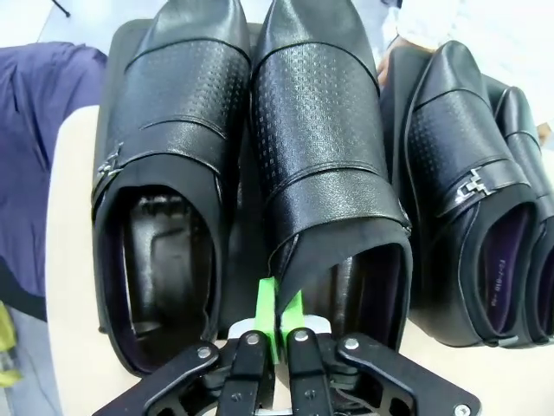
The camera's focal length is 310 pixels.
Operator: Check whether the stand at <121, 43> lies at a greater depth than the shoe at <333, 165>. (Y/N)
Robot: Y
Operator: I'm trying to figure out how much farther back pixel <25, 171> is than pixel <471, 216>. Any idea, in millimeters?
Robot: About 390 millimetres
Operator: Which one is deeper in the image, pixel <389, 72> or pixel <165, 54>?
Robot: Pixel <389, 72>
Operator: If I'm looking through this camera, how far away is pixel <112, 139>, in millimeters?
Robot: About 158 millimetres
Operator: Pixel <380, 239> is how far from the camera, in millimeters?
Robot: About 116 millimetres
